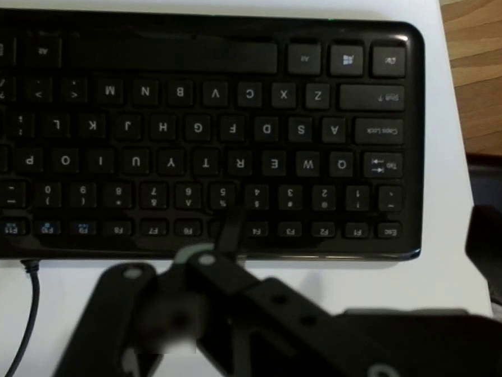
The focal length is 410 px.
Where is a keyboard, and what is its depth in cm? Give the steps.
Location: (112, 122)
Edges: (168, 257), (169, 14)
Apparent size = √((169 − 168)² + (257 − 14)²) = 243 px
True size ≈ 13.6 cm
Distance from the camera = focal length × true size ÷ apparent size = 410 × 13.6 ÷ 243 = 22.9 cm
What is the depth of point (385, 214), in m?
0.237
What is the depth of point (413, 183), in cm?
23.7
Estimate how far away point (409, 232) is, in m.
0.238
